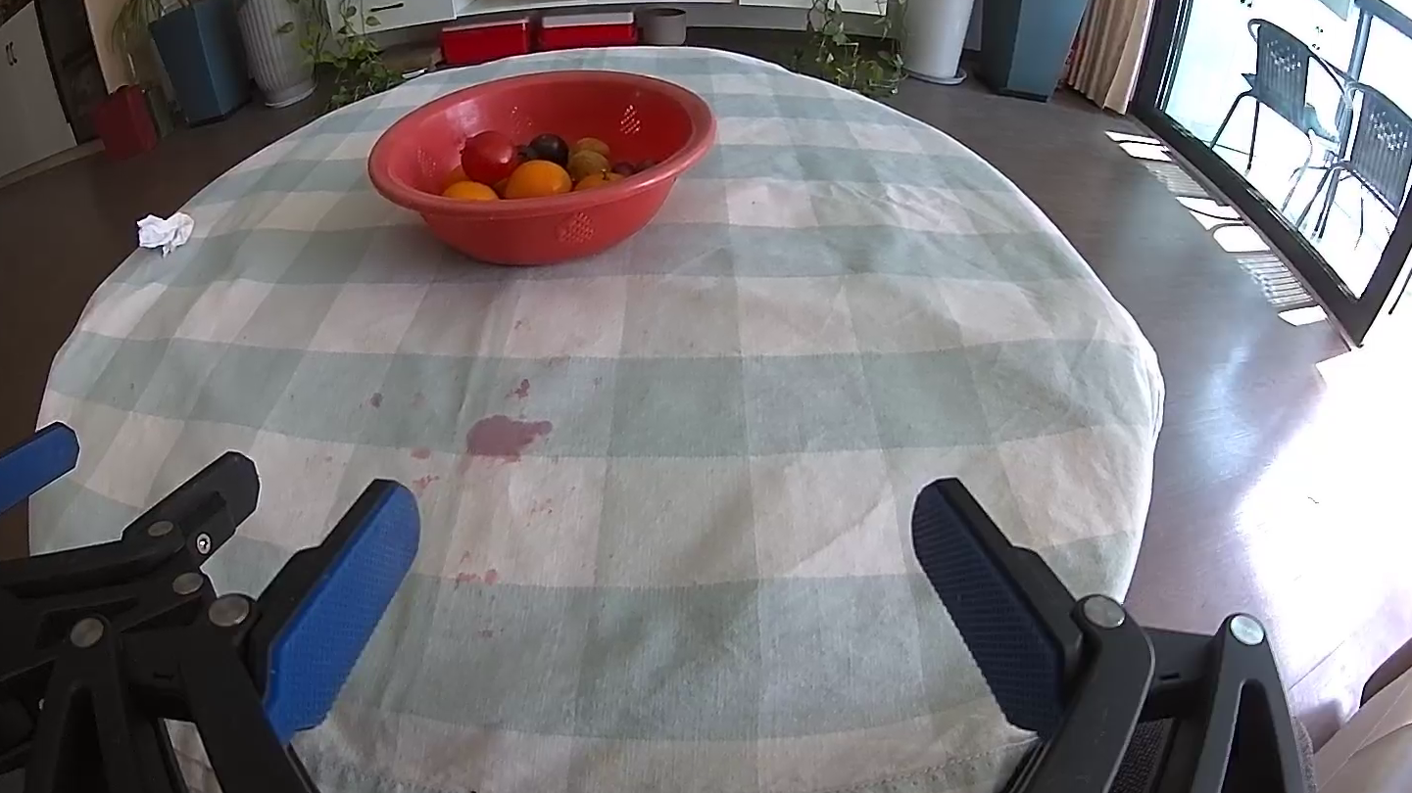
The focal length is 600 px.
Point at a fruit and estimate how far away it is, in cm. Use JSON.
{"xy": [539, 178], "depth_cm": 31.7}
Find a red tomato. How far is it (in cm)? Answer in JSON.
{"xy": [490, 156], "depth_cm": 31.1}
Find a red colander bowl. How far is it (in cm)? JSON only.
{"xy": [642, 116], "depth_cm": 37.6}
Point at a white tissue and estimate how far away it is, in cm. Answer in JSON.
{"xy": [173, 231], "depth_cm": 33.5}
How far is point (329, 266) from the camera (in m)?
0.316
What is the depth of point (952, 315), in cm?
27.3
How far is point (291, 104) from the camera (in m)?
1.941
